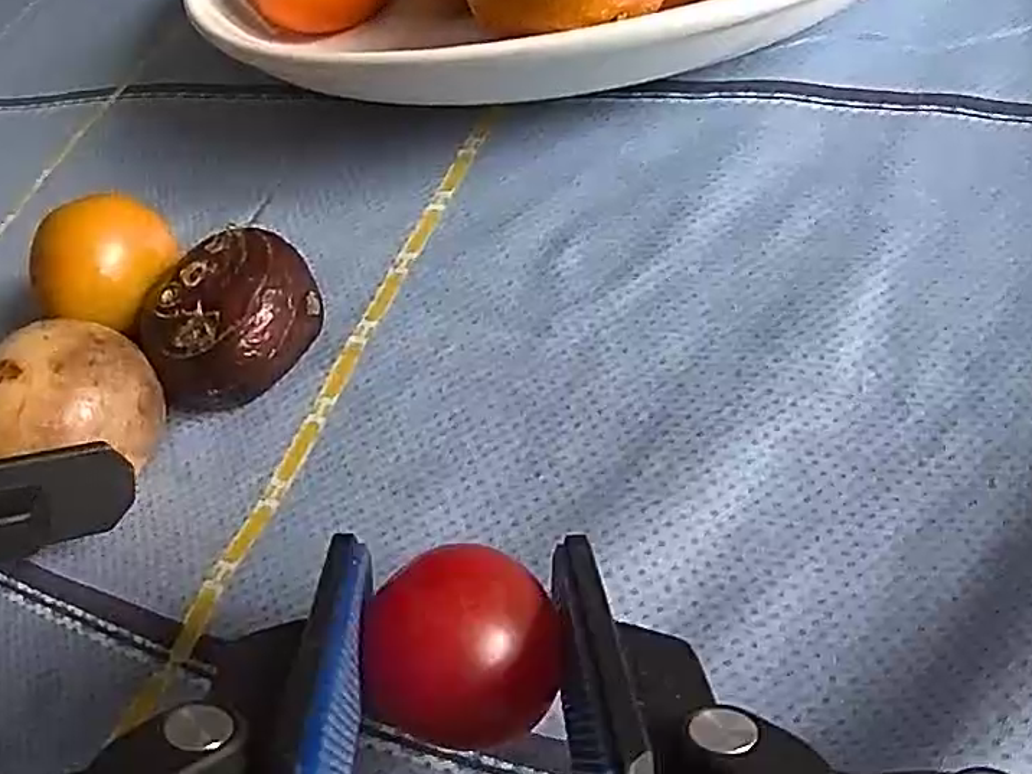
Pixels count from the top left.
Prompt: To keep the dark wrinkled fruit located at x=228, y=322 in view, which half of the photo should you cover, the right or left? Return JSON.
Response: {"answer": "right"}

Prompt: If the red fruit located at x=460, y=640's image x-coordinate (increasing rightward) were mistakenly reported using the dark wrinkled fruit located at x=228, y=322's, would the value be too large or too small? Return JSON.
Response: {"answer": "too small"}

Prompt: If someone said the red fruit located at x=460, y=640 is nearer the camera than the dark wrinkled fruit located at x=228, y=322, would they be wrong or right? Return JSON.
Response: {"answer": "right"}

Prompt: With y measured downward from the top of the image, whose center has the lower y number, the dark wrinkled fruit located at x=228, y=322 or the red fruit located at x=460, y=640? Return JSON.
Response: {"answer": "the dark wrinkled fruit"}

